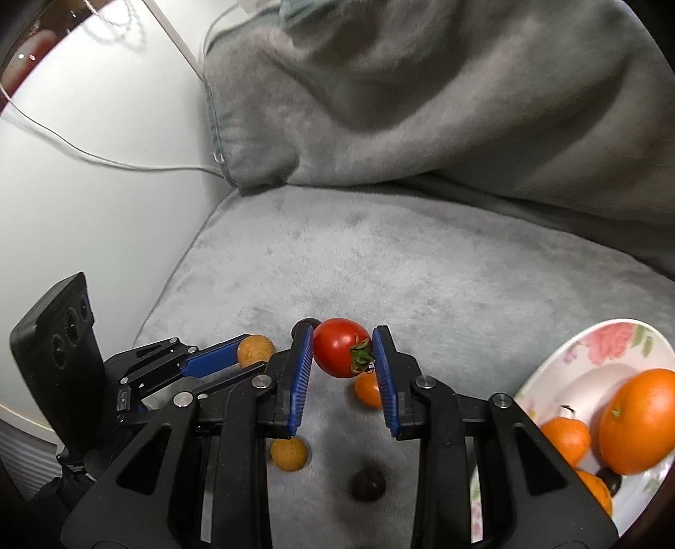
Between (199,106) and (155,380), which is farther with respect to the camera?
(199,106)

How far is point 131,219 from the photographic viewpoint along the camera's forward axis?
25.7 centimetres

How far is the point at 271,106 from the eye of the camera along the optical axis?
9.13 inches

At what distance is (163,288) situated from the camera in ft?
1.039

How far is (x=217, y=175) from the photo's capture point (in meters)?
0.345

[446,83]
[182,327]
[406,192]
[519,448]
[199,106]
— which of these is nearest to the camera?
[519,448]

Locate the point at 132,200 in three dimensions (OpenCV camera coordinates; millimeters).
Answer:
(-271, -87, 252)

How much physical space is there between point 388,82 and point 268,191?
0.712 feet

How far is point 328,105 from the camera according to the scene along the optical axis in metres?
0.204

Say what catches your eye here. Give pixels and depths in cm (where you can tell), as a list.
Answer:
- flowered plate (598, 350)
- cherry tomato (341, 346): 12.1 cm
- grey cushion (422, 270): 18.8 cm

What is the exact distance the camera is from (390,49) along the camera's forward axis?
118 mm

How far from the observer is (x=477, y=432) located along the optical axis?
6.3cm

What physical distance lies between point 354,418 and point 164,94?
1.362ft

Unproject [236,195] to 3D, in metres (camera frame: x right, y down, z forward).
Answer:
(-0.146, -0.100, 0.335)

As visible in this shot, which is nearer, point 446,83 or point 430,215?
point 446,83

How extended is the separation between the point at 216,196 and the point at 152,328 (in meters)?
0.216

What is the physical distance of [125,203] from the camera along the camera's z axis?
24.4 centimetres

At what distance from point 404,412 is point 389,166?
0.185 m
